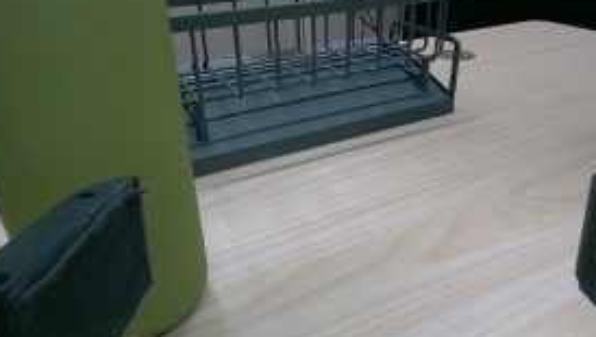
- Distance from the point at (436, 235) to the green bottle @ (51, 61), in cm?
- My estimate is 19 cm.
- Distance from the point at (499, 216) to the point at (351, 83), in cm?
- My estimate is 17 cm.
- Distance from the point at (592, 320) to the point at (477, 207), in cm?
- My estimate is 9 cm.
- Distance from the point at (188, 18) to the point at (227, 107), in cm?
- My estimate is 9 cm.
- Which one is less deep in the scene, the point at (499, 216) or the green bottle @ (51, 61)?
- It's the green bottle @ (51, 61).
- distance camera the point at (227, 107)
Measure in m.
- Roughly 0.35 m from the viewpoint.
